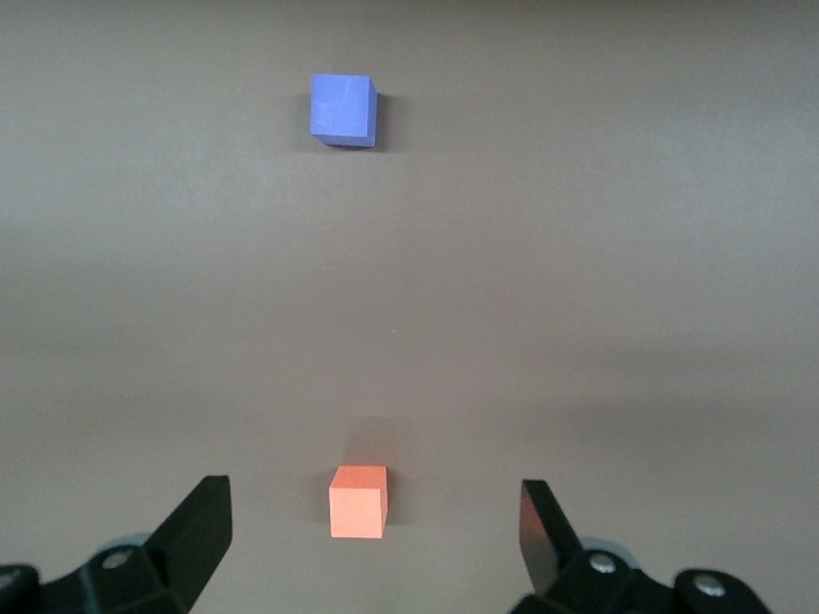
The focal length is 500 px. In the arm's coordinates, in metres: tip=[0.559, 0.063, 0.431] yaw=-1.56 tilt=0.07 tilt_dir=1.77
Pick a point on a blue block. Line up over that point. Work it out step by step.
Blue block: at (342, 99)
Going straight down, the gripper lands at: (423, 311)
Offset right in the image: about -0.080 m
Offset up in the image: about 0.230 m
Image right, in the arm's axes = (cos(yaw), sin(yaw)) = (cos(-1.56), sin(-1.56)) = (0.011, -1.000)
Image up, in the arm's axes = (-sin(yaw), cos(yaw)) = (1.000, 0.011)
Move = offset right * image right + offset up * image up = -0.080 * (0.011, -1.000) + 0.230 * (1.000, 0.011) = (0.229, 0.083) m
Target = tip + move = (0.559, 0.063) + (0.229, 0.083) = (0.788, 0.146) m
Length of the move = sqrt(0.229^2 + 0.083^2) = 0.244 m
Lined up before moving (within 0.02 m)? 0.244 >= 0.02, so no
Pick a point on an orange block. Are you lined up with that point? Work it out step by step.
Orange block: at (360, 486)
Going straight down, the gripper lands at: (423, 311)
Offset right in the image: about -0.074 m
Offset up in the image: about -0.201 m
Image right, in the arm's axes = (cos(yaw), sin(yaw)) = (cos(-1.56), sin(-1.56)) = (0.011, -1.000)
Image up, in the arm's axes = (-sin(yaw), cos(yaw)) = (1.000, 0.011)
Move = offset right * image right + offset up * image up = -0.074 * (0.011, -1.000) + (-0.201) * (1.000, 0.011) = (-0.202, 0.072) m
Target = tip + move = (0.559, 0.063) + (-0.202, 0.072) = (0.357, 0.135) m
Length of the move = sqrt((-0.202)^2 + 0.072^2) = 0.214 m
Lined up (within 0.02 m)? 0.214 >= 0.02, so no
